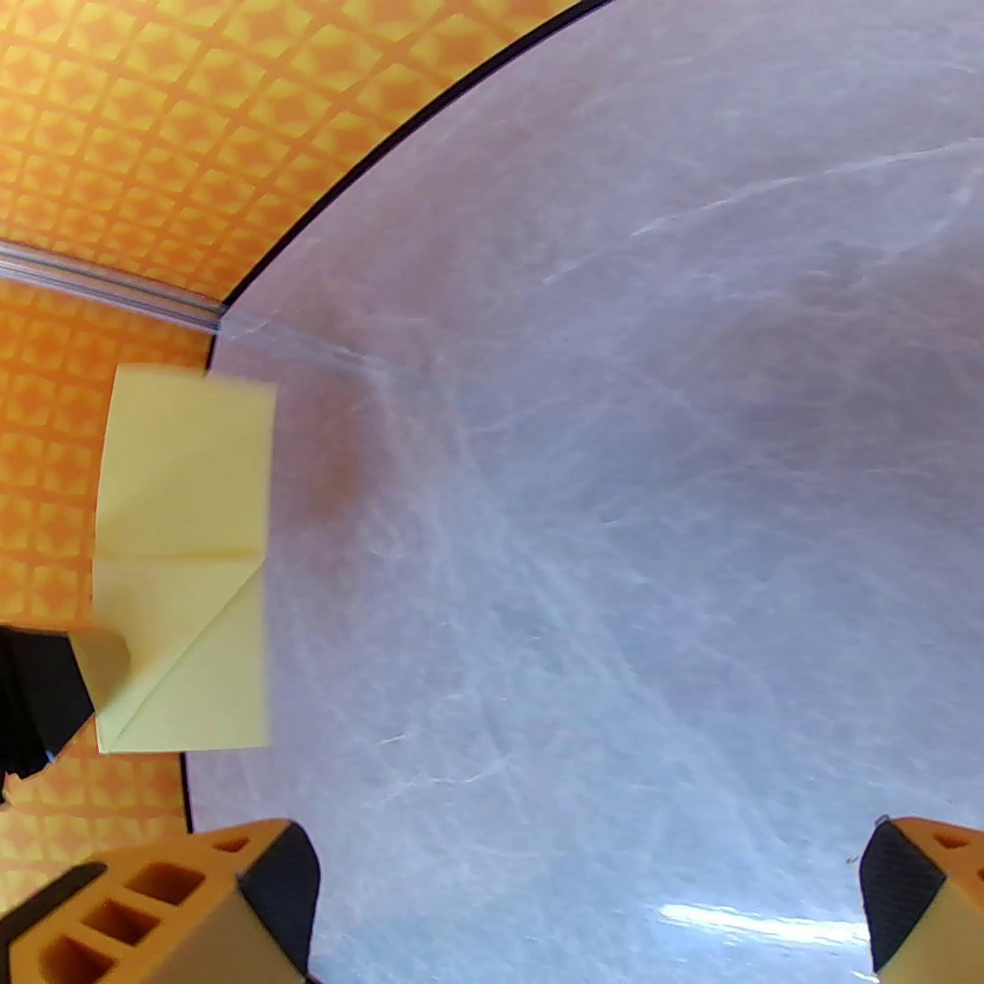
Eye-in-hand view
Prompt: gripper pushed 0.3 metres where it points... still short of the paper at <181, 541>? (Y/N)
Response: N

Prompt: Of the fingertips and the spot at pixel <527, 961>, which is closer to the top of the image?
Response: the fingertips

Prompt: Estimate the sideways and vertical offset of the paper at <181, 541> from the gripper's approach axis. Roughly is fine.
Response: 20 centimetres left, 5 centimetres down

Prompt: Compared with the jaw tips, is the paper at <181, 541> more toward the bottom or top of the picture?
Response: top

